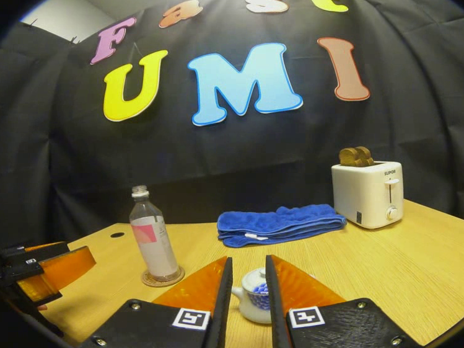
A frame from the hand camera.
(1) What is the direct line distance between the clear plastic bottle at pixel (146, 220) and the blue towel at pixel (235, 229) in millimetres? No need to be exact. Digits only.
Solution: 258
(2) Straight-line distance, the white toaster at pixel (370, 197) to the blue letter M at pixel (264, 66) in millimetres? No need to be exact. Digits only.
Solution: 594
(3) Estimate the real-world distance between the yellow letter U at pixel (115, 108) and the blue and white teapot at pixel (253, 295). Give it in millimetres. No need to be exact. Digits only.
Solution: 859
